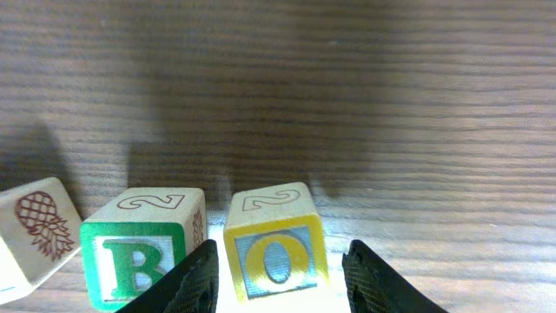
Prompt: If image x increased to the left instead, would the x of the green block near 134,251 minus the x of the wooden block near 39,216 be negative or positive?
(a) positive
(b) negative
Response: (b)

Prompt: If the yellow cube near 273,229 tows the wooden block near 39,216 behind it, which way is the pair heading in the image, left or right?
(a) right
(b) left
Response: (a)

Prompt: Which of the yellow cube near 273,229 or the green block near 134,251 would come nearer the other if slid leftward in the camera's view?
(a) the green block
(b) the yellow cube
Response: (b)

